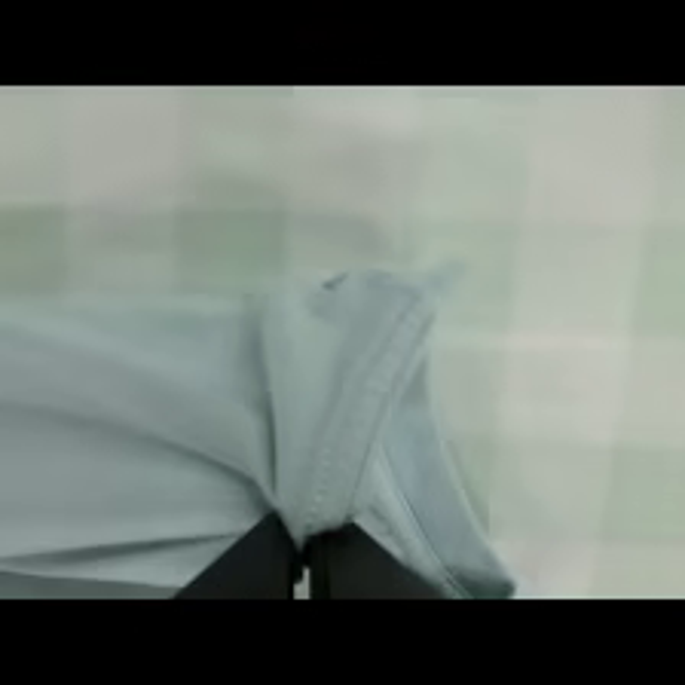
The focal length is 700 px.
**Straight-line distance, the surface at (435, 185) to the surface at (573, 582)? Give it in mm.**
approx 158 millimeters

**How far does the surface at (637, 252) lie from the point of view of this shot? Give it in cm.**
Somewhere near 24.3 centimeters.

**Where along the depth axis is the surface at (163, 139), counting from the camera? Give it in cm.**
Looks like 24.6 centimeters.

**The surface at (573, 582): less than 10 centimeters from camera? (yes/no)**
No.

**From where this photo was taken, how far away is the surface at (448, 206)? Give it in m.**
0.244 meters or so.

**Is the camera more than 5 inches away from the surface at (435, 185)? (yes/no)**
Yes.

